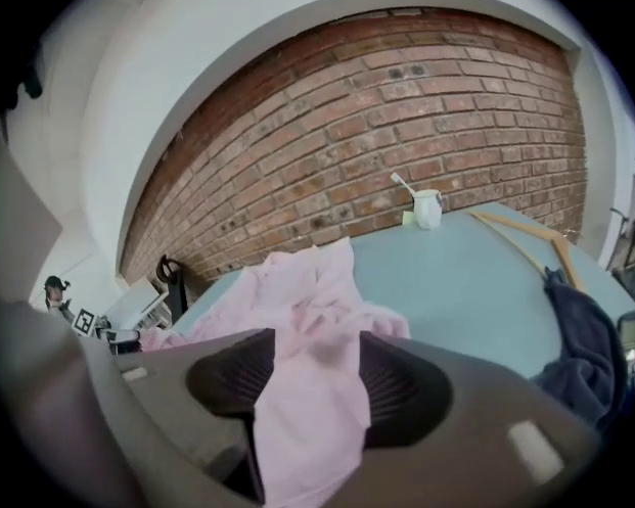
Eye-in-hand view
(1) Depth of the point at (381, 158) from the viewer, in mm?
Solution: About 379mm from the camera.
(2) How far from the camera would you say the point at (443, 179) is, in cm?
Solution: 35.9cm.
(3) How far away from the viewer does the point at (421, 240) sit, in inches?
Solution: Close to 13.3in.
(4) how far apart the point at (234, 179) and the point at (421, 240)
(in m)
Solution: Roughly 0.628m.
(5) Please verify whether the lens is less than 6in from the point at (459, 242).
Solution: no
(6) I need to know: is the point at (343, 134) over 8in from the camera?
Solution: yes
